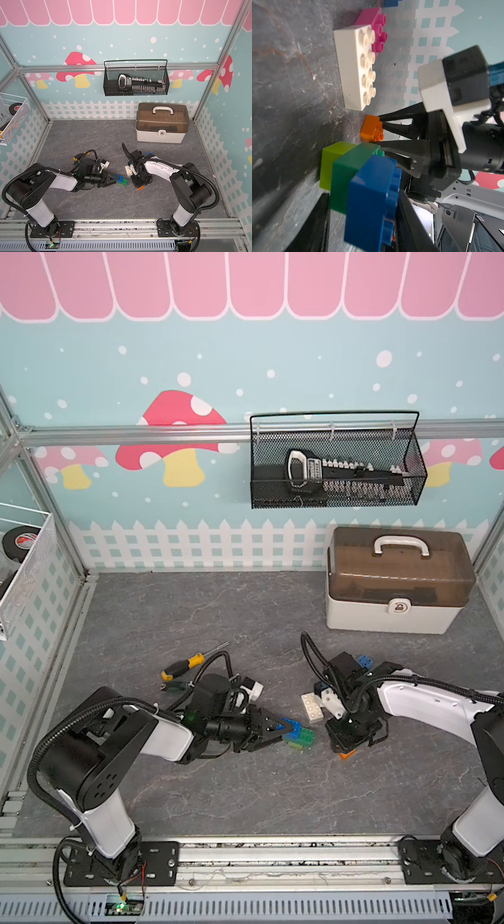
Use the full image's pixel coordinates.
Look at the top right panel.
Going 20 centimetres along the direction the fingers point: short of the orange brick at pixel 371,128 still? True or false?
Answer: False
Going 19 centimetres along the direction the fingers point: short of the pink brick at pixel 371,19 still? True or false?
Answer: False
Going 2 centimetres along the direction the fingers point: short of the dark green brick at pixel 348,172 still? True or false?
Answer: False
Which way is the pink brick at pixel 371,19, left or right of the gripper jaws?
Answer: right
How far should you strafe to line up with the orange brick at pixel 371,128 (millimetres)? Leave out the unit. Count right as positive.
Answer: 16
